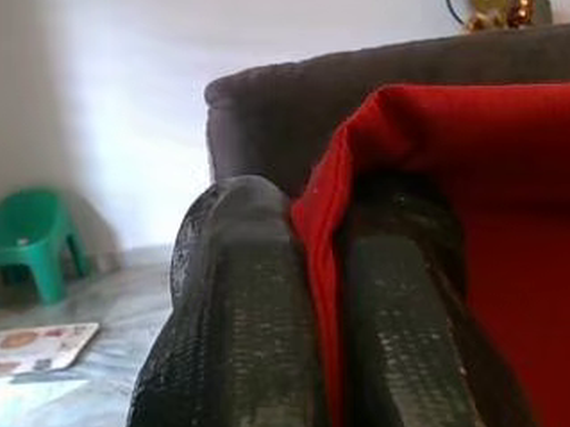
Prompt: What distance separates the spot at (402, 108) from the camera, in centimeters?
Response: The camera is 7.9 cm from the spot at (402, 108).

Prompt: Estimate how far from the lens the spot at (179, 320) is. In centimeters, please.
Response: Around 6.6 cm.

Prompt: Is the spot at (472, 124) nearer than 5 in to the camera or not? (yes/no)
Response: Yes.

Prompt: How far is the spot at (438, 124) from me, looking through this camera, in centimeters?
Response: The depth is 7.9 cm.

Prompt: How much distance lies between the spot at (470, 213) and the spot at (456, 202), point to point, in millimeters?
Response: Around 4 mm, point to point.

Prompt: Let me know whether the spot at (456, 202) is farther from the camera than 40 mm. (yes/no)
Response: Yes.

